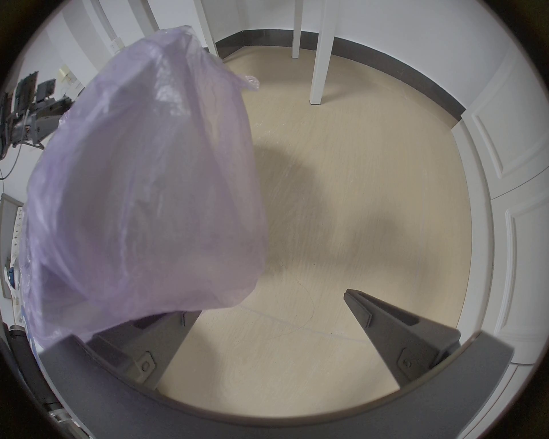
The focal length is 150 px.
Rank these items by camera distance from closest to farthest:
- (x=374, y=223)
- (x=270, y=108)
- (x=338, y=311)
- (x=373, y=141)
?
(x=338, y=311) → (x=374, y=223) → (x=373, y=141) → (x=270, y=108)

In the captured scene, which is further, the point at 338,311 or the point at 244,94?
the point at 244,94

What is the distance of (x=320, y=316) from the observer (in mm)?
213

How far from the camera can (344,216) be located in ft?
0.826

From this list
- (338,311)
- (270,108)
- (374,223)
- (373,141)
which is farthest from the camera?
(270,108)

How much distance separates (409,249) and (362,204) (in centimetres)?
13.8

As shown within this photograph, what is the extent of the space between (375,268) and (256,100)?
0.486 meters

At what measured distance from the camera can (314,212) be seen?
256mm

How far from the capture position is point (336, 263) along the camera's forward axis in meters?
0.233

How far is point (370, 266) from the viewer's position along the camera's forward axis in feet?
0.749

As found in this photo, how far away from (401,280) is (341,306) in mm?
132

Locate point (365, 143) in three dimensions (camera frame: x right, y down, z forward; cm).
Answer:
(21.5, -18.0, 29.0)

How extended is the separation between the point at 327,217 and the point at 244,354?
0.935ft

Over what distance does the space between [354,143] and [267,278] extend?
1.108 feet

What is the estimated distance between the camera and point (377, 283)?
22.0cm

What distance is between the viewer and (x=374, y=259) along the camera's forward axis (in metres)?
0.231

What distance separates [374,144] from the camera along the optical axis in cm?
28.8

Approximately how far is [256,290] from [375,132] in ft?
1.470

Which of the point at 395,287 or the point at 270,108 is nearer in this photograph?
the point at 395,287

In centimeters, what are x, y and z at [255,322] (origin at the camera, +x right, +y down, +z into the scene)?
(-3.0, 16.9, 21.5)

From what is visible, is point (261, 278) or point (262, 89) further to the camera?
point (262, 89)

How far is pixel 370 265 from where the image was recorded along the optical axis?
0.751 ft

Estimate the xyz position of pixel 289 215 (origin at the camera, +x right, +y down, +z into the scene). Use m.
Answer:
(0.026, -0.009, 0.257)
